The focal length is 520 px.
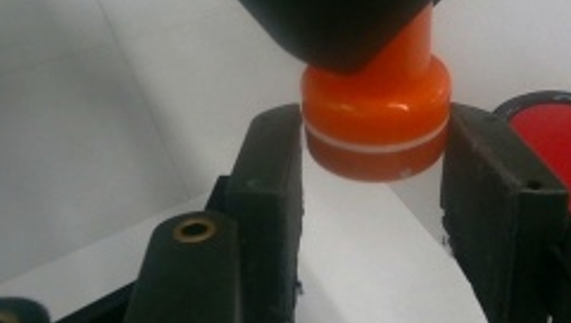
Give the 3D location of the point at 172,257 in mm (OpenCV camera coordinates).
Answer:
(-14, 12, 66)

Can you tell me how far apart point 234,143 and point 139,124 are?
38 millimetres

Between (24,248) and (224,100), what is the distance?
0.086m

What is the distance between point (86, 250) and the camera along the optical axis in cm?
17.1

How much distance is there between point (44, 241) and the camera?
0.173 meters

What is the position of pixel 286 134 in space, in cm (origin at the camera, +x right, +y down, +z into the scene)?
(0.0, -0.5, 8.7)

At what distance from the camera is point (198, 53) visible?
22.8 centimetres

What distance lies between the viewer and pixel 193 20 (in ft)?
0.797

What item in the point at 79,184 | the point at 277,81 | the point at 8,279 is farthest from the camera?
the point at 277,81

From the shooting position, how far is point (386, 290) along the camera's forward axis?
0.524 feet

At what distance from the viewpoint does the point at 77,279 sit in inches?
6.49

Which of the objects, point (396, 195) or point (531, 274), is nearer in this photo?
point (531, 274)

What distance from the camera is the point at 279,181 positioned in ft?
0.244

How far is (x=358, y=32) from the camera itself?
0.072m

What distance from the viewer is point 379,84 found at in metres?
0.070

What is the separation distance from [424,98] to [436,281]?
0.105m

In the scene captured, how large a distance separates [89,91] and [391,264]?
13.7 cm

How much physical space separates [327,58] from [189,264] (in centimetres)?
3.5

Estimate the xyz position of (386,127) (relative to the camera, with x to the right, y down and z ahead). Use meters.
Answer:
(0.014, -0.005, 0.071)

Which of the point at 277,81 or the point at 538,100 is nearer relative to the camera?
the point at 538,100

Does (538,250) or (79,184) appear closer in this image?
(538,250)

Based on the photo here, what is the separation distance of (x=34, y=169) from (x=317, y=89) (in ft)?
0.491

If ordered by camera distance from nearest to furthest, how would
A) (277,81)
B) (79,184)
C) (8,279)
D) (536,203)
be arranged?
(536,203), (8,279), (79,184), (277,81)
